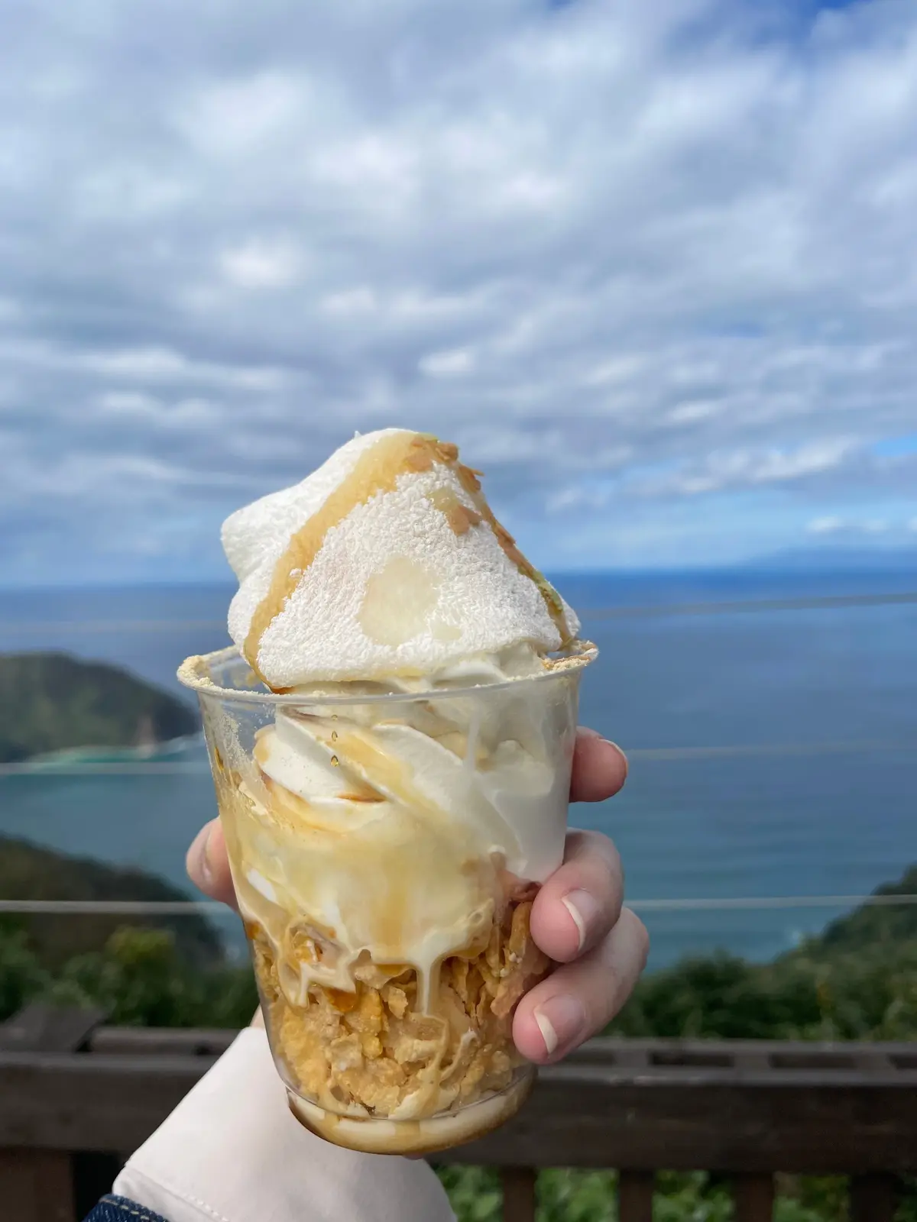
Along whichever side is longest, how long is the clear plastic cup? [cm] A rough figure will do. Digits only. 10
